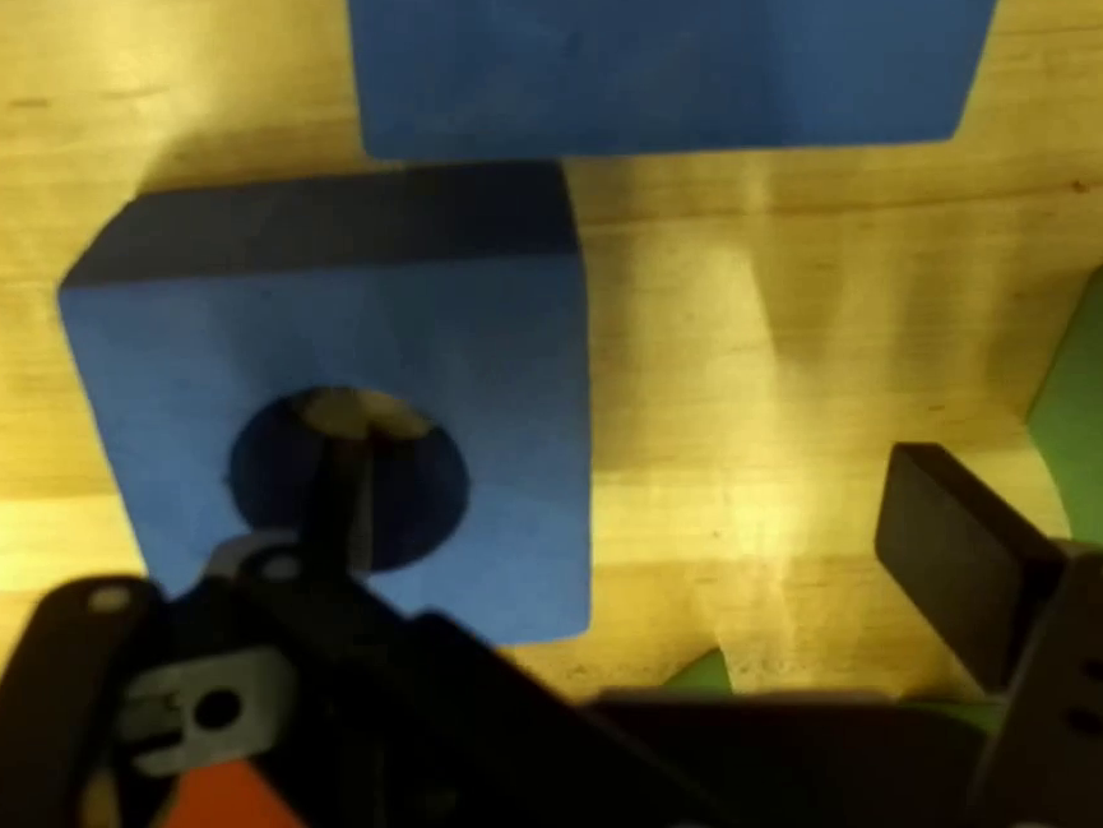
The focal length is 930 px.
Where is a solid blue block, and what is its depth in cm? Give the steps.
Location: (611, 32)
Edge pixels: (353, 34), (985, 34)
Size in the image = 985 − 353 = 632 px
Real size ≈ 7.3 cm
Distance from the camera = focal length × real size ÷ size in the image = 930 × 7.3 ÷ 632 = 10.7 cm
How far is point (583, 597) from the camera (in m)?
0.165
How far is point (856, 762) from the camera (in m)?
0.086
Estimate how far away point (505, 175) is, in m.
0.153
